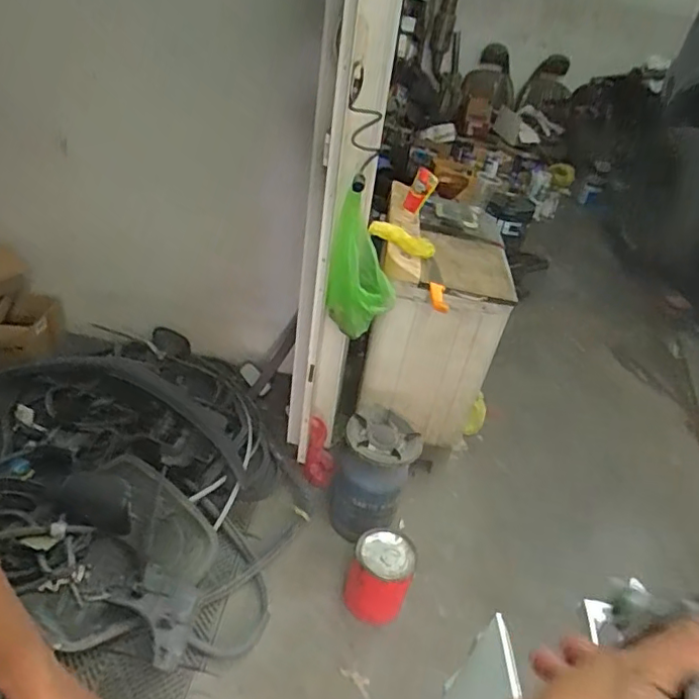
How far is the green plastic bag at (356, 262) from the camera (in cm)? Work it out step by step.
Edges: (347, 191), (387, 310)
Real span ≈ 33.9 cm
Span in pixels = sqrt((387 - 347)^2 + (310 - 191)^2) = 126 px
Focal length ≈ 580 px
Depth = focal length * real span / span in pixels = 580 * 33.9 / 126 = 156.0 cm
